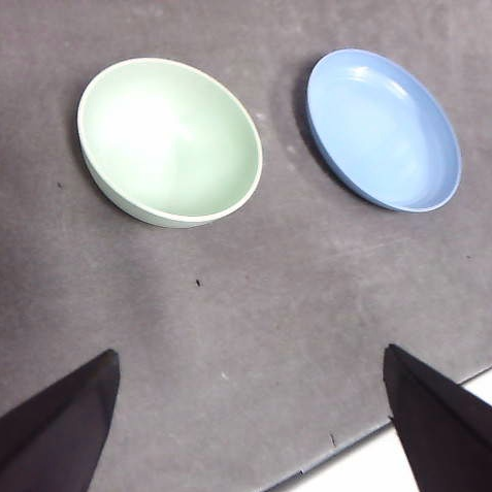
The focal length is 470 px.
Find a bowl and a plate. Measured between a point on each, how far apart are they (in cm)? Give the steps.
Bowl: pixel (168, 140), depth ~ 39.0 cm
Plate: pixel (381, 128), depth ~ 53.1 cm
Gap across the image ~ 22.0 cm
Depth gap = 53.1 - 39.0 = 14.1 cm
Straight-line distance = sqrt(gap across the image**2 + depth gap**2) = sqrt(22.0**2 + 14.1**2) = 26.1 cm
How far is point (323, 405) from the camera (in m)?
0.373
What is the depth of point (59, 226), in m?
0.335
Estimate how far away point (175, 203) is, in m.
0.366
